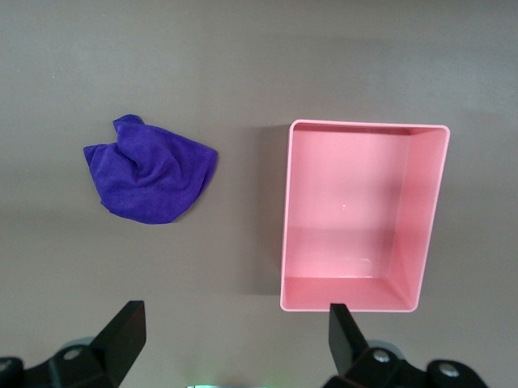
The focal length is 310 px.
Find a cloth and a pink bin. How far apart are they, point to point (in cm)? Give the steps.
Cloth: pixel (151, 174), depth ≈ 53.3 cm
Pink bin: pixel (362, 187), depth ≈ 58.5 cm
Difference across the image ≈ 37.6 cm
Depth difference = 58.5 - 53.3 = 5.2 cm
Straight-line distance = √(difference across the image² + depth difference²) = √(37.6² + 5.2²) = 38.0 cm
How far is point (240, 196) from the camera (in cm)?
58.5
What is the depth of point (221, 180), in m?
0.576
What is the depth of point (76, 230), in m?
0.593
